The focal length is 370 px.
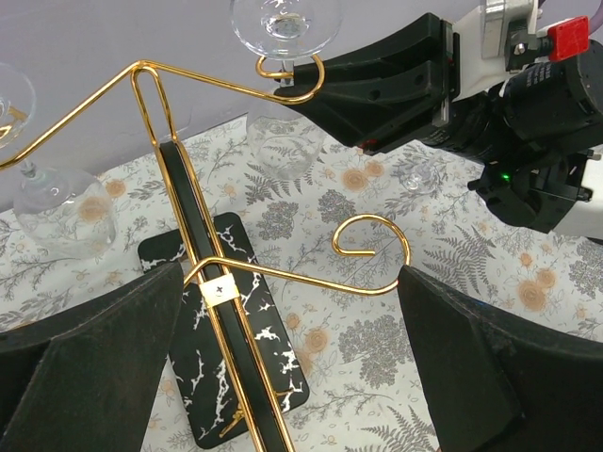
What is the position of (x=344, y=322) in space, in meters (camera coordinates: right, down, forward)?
(0.067, 0.124, 0.494)

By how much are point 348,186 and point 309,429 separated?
34.0 centimetres

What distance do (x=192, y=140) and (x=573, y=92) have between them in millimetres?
473

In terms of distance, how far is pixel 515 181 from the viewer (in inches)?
12.53

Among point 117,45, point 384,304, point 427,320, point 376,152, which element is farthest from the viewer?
point 384,304

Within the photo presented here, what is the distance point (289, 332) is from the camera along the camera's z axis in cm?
48.0

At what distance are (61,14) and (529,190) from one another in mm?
456

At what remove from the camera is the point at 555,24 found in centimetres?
19.9

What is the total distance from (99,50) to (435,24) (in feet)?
1.124

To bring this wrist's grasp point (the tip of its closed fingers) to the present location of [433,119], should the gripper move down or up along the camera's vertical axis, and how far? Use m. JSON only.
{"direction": "up", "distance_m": 0.093}

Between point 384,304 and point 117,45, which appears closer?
point 117,45

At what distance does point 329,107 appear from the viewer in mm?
290

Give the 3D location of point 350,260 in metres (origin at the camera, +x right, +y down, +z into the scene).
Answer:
(0.081, 0.044, 0.528)

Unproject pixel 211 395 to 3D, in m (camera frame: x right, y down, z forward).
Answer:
(-0.095, 0.191, 0.423)

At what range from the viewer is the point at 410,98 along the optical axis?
24.5 centimetres

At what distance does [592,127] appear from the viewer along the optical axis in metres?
0.258

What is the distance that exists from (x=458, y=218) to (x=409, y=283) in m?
0.490

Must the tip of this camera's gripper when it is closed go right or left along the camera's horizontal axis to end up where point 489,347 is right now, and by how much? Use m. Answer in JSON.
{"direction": "right", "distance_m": 0.045}

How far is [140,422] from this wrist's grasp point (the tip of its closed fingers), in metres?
0.072

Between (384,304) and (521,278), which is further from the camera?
(521,278)

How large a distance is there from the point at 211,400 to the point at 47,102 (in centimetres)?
38.4

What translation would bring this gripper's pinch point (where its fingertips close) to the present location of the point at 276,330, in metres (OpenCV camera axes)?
(-0.021, 0.107, 0.311)

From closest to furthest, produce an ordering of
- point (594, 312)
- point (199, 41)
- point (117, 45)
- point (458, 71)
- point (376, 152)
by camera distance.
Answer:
point (458, 71) < point (376, 152) < point (117, 45) < point (199, 41) < point (594, 312)

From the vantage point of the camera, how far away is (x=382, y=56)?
0.264m

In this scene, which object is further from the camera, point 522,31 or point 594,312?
point 594,312

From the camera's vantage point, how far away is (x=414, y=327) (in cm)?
13.2

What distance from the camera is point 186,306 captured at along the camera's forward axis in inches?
17.98
